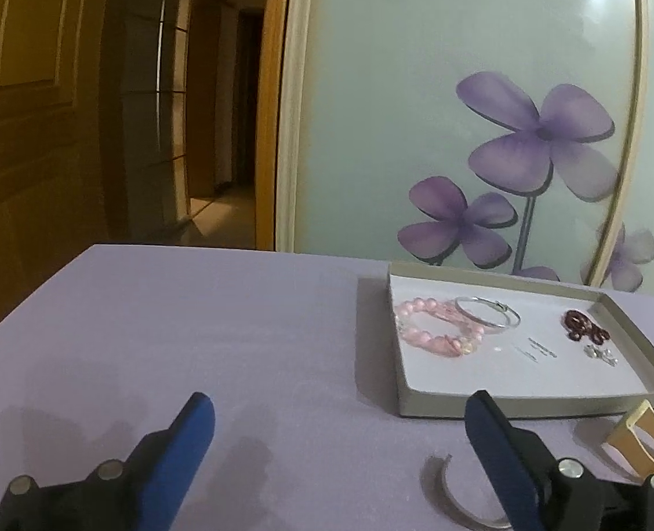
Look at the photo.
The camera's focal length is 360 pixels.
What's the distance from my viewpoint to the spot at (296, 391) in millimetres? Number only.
236

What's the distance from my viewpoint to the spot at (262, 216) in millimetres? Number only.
744

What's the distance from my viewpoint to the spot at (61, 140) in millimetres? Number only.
1042

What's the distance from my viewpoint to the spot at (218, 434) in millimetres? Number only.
195

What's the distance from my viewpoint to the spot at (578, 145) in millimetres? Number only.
644

